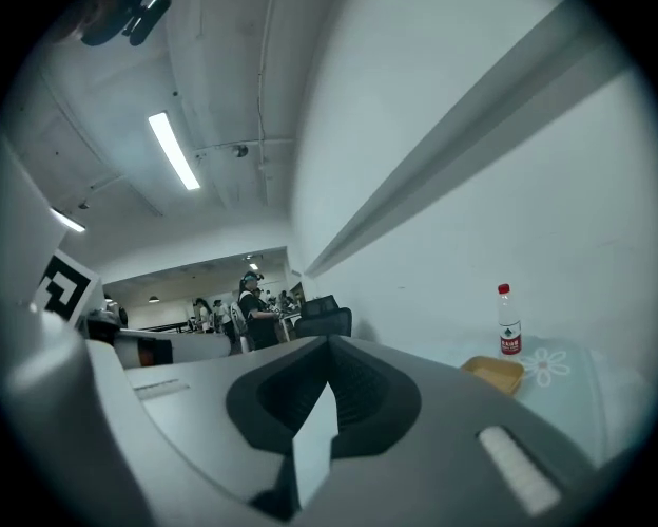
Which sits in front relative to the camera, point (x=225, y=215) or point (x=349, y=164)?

point (x=349, y=164)

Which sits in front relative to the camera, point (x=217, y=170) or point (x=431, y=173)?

point (x=431, y=173)

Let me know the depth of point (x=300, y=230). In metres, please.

2.53

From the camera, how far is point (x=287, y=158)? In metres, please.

2.18

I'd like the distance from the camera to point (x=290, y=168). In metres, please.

2.40

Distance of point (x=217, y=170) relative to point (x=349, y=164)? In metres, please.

2.35

